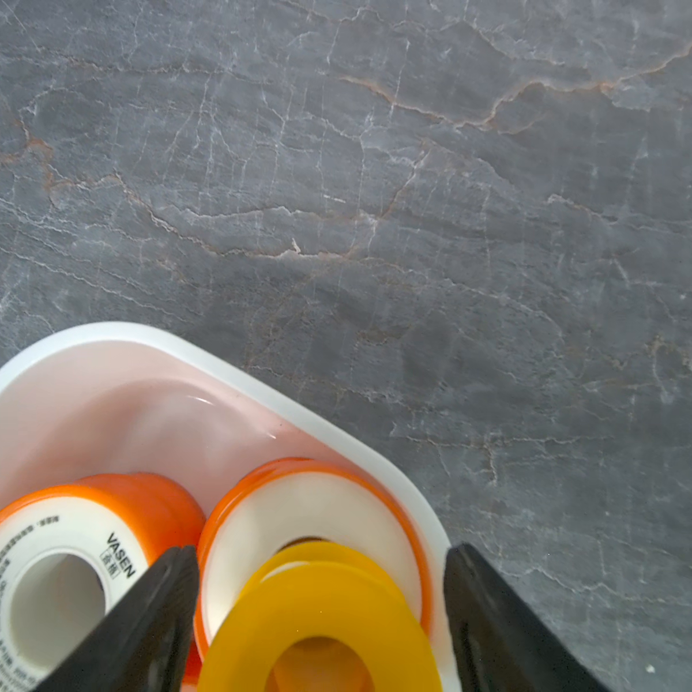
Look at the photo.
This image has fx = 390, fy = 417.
Please tell me the depth of the orange roll at 304,497 as seen from the camera. Report lengths in centimeters. Just the number.
12.3
Where do I need to move, side to side and up and down, to be pointing at the yellow roll at 317,622 (centimeters)?
0.1 to the left, then 0.9 down
Can you confirm the jaws are lined up with the orange roll at 304,497 to within 2 cm? Answer yes or no.
yes
Please tell me the depth of the yellow roll at 317,622 as seen from the camera. Report lengths in centimeters. Just the number.
9.3
